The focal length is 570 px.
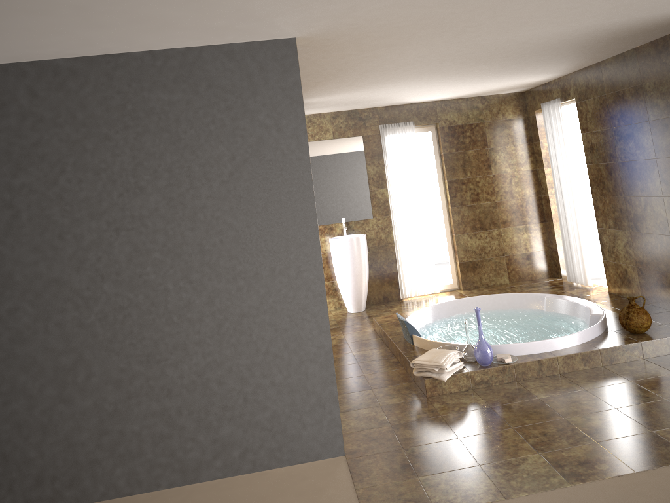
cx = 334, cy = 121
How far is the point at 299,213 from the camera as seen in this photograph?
3.43m

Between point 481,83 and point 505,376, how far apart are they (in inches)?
133

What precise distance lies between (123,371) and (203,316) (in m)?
0.52

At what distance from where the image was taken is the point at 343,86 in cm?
559

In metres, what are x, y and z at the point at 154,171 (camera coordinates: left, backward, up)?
(1.07, -3.36, -0.30)

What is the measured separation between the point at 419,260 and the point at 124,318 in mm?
4669

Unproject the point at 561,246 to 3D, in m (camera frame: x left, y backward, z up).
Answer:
(-2.94, -7.34, -1.62)

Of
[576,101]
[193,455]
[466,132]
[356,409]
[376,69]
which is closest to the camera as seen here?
[193,455]

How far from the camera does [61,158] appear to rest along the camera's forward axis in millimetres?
3304

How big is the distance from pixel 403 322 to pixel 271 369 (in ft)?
6.19

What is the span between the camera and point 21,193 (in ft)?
10.7

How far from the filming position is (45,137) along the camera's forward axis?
331cm

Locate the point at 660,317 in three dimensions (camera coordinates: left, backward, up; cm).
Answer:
(-297, -516, -179)

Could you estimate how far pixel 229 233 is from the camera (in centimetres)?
336

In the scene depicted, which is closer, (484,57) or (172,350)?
(172,350)

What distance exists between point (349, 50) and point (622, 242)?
12.8 ft

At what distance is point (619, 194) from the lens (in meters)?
5.90

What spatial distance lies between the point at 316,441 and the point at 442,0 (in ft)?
8.62

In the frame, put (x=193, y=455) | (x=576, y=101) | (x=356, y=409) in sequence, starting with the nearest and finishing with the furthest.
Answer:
(x=193, y=455) < (x=356, y=409) < (x=576, y=101)

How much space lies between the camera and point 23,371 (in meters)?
3.14

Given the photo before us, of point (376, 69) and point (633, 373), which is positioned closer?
point (633, 373)

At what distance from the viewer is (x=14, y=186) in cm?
326

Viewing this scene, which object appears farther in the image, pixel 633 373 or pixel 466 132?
pixel 466 132
